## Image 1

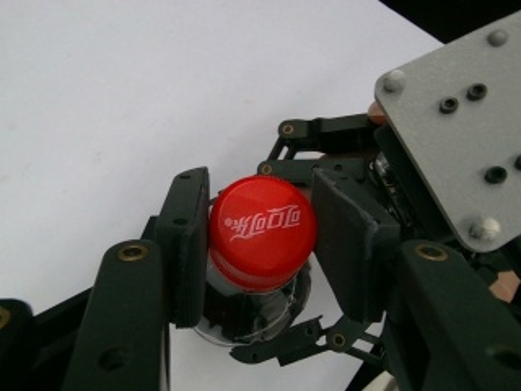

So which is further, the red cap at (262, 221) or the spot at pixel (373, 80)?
The spot at pixel (373, 80).
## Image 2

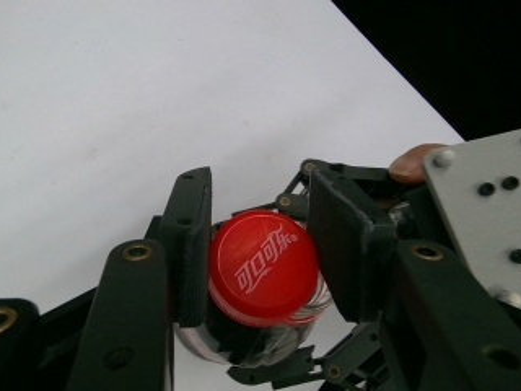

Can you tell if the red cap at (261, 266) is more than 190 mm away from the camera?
No.
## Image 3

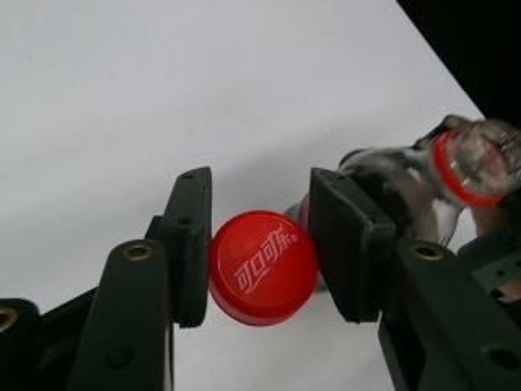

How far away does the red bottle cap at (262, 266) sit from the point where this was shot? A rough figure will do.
96 mm.
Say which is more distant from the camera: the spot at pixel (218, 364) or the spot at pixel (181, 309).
The spot at pixel (218, 364).
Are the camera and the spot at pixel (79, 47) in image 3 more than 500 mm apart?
No.
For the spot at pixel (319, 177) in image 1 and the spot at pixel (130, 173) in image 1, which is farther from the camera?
The spot at pixel (130, 173) in image 1.
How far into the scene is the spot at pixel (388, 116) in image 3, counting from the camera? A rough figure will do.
415 mm.
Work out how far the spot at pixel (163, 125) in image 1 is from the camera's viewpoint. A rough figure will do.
327 mm.
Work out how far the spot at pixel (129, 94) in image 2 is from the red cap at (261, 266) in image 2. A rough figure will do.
287 mm.
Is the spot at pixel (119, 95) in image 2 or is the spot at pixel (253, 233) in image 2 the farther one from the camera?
The spot at pixel (119, 95) in image 2.
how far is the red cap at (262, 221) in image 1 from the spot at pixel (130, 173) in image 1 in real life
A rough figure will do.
235 mm.
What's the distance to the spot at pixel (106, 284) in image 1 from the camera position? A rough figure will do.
64 mm.
